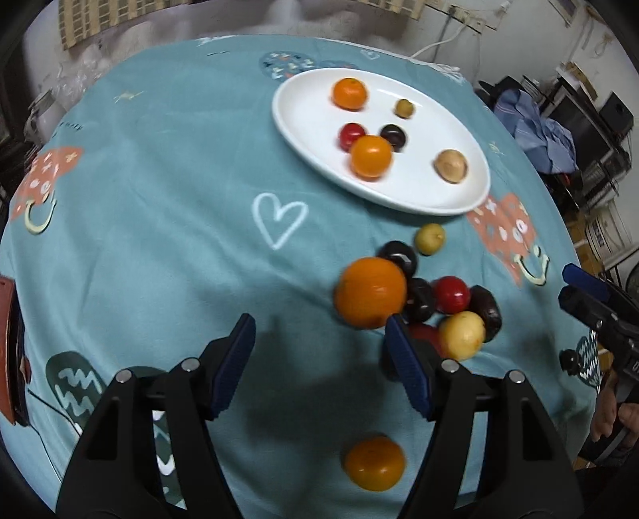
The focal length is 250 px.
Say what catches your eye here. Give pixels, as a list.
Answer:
- lone orange (374,463)

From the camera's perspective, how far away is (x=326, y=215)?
0.196 m

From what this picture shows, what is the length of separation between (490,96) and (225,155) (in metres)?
1.270

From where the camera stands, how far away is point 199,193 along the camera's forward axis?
0.182m

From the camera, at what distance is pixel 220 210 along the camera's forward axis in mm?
179

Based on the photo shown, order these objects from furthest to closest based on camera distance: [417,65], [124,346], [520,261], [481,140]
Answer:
[417,65], [481,140], [520,261], [124,346]

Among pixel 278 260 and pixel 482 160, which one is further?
pixel 482 160

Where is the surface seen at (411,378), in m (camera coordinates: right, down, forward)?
(0.035, 0.047, 0.079)

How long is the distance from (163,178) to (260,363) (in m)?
0.175

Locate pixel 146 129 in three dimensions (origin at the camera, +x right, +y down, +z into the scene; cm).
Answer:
(-19.7, -14.1, 20.2)

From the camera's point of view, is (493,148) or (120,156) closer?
(120,156)

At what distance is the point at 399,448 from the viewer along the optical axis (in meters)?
0.109

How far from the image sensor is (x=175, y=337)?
0.135 meters

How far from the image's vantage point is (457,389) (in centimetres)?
6.0

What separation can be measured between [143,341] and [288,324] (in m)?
0.104

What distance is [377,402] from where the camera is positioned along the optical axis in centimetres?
14.1

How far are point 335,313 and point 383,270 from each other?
47 mm

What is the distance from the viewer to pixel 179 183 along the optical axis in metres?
0.182
